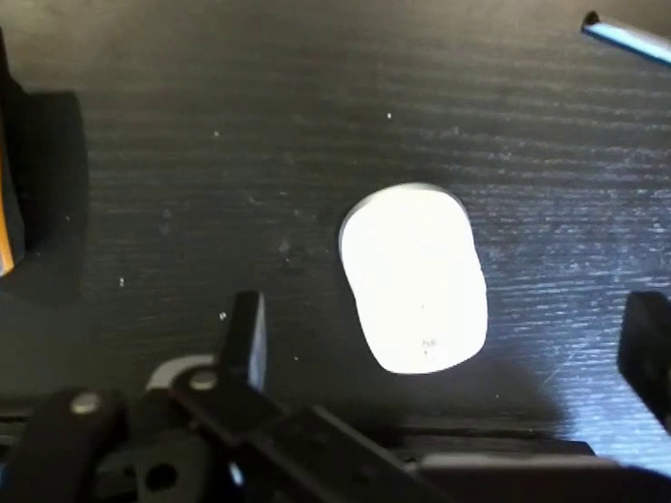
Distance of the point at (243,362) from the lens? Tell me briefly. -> Roughly 12.5 cm.
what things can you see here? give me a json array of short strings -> ["white computer mouse", "dark wood-grain surface", "thin blue object with a dark tip", "black and orange object at the left edge", "black gripper"]
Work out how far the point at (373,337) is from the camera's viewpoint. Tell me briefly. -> 31.9 cm.
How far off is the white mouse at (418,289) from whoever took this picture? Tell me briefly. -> Roughly 30.7 cm from the viewpoint.
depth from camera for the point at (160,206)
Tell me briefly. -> Close to 32.0 cm.
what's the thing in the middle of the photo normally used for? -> it looks like a computer mouse, so it's for moving the cursor and clicking on a computer.
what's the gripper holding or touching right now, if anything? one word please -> nothing
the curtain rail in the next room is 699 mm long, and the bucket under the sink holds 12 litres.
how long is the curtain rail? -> the curtain rail is 699 mm long.
